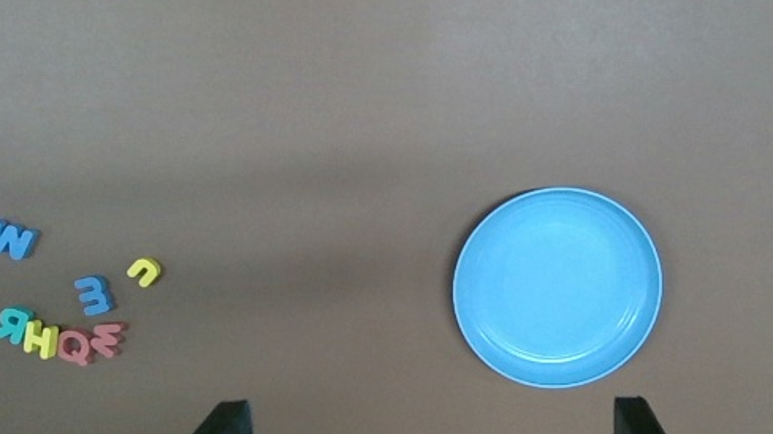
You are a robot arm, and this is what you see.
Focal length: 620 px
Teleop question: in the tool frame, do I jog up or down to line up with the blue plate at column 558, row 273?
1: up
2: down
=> 2
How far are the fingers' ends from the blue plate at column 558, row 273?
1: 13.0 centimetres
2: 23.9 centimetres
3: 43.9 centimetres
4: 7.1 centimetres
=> 3
